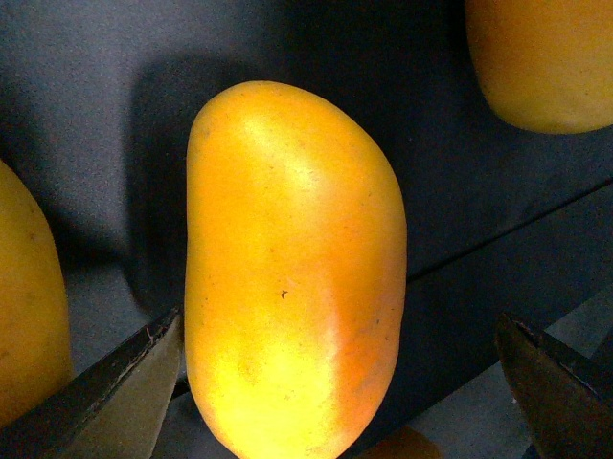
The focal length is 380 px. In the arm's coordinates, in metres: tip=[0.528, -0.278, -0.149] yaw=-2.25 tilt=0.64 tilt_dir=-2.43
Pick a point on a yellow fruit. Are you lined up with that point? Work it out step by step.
Yellow fruit: pixel (297, 225)
Going straight down, the gripper lands at: (336, 319)
Gap right in the picture ≈ -0.011 m
Gap up in the picture ≈ 0.034 m
Picture right, in the arm's axes = (cos(yaw), sin(yaw)) = (cos(-2.25), sin(-2.25)) = (-0.628, -0.778)
Picture up, in the arm's axes = (-sin(yaw), cos(yaw)) = (0.778, -0.628)
Move = gap right · picture right + gap up · picture up = -0.011 · (-0.628, -0.778) + 0.034 · (0.778, -0.628) = (0.033, -0.013) m
Target = tip + move = (0.528, -0.278) + (0.033, -0.013) = (0.561, -0.291) m
Length of the move = √(0.033² + (-0.013)²) = 0.035 m
Lined up (within 0.02 m)? 0.035 ≥ 0.02, so no
